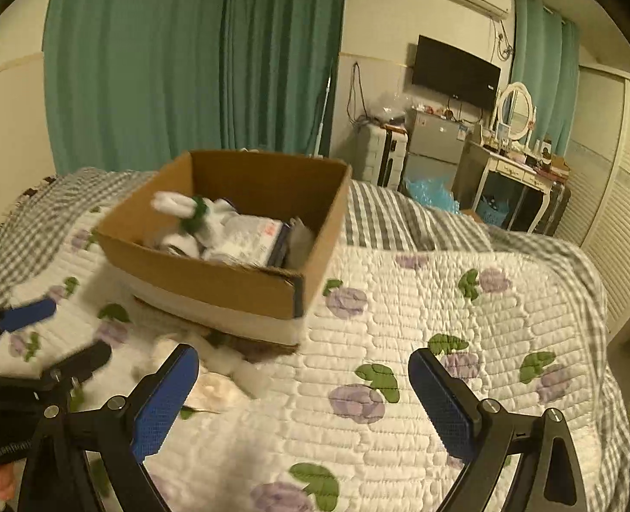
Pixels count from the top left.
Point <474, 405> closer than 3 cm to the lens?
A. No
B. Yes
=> A. No
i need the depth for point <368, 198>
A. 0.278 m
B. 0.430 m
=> B. 0.430 m
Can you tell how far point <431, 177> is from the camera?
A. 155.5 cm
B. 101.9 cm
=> A. 155.5 cm
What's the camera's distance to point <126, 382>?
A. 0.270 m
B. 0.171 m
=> B. 0.171 m
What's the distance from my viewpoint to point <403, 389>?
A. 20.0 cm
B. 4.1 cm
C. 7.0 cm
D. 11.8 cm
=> A. 20.0 cm
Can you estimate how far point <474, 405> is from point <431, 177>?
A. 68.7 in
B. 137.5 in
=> A. 68.7 in
